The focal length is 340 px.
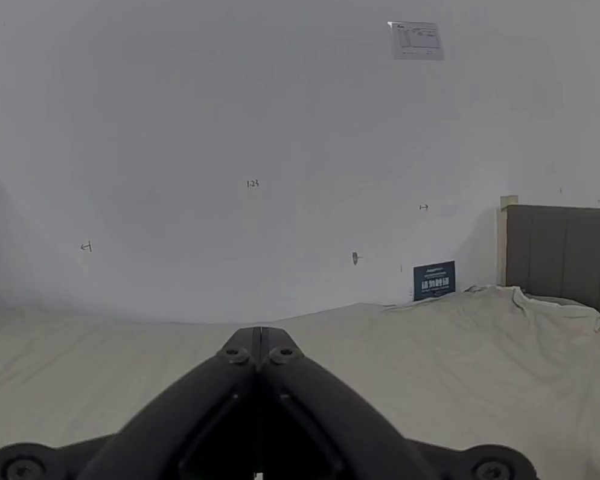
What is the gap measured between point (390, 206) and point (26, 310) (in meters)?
1.44

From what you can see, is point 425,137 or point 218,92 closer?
point 218,92

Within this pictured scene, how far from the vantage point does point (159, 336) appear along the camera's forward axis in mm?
965

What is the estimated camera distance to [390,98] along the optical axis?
1.13 metres

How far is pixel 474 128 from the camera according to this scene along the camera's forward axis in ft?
3.86

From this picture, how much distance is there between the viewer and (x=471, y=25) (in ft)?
3.67

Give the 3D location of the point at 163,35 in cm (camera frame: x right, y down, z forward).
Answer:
(-48.8, -73.2, 101.3)

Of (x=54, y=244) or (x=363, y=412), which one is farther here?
(x=54, y=244)

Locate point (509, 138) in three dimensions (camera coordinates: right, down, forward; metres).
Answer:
(0.868, -0.372, 1.197)

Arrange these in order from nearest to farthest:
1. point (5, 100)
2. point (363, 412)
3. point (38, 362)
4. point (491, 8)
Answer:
point (363, 412) → point (38, 362) → point (5, 100) → point (491, 8)

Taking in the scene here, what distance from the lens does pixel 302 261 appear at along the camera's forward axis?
3.854 ft

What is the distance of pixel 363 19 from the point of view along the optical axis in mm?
1080

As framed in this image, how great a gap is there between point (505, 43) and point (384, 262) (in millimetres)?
1073

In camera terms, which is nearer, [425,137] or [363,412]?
[363,412]

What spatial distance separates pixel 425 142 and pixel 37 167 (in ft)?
4.86

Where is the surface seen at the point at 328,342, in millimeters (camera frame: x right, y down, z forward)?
(80, 282, 920)

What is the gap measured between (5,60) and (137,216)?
3.169ft

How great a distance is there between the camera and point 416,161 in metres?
1.17

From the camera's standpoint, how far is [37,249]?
1.07 m

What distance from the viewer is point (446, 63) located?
1.13 metres

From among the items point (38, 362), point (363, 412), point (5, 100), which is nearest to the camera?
point (363, 412)

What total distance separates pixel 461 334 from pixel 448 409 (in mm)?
334

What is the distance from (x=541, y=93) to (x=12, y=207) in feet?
7.55
